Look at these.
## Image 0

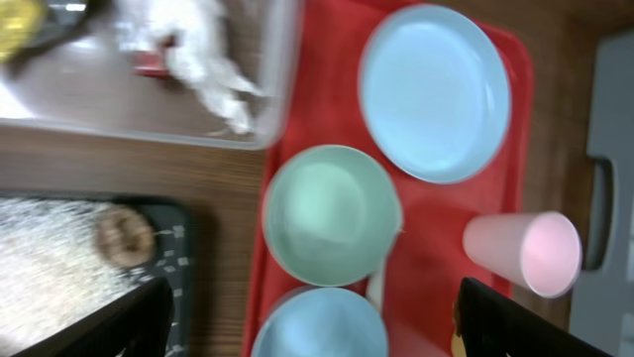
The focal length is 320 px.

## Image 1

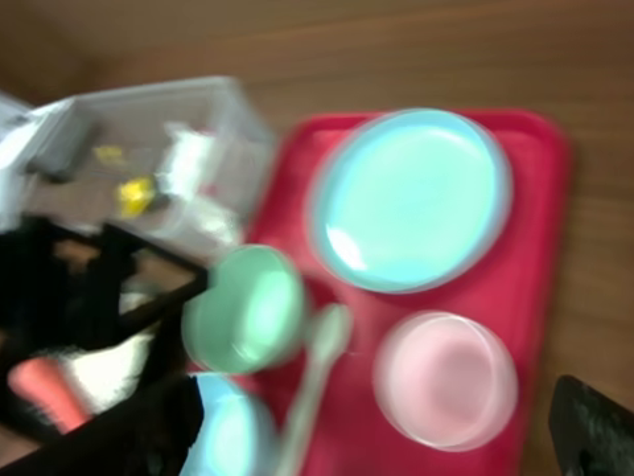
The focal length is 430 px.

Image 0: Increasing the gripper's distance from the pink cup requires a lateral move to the left.
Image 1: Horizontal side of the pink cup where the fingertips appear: left
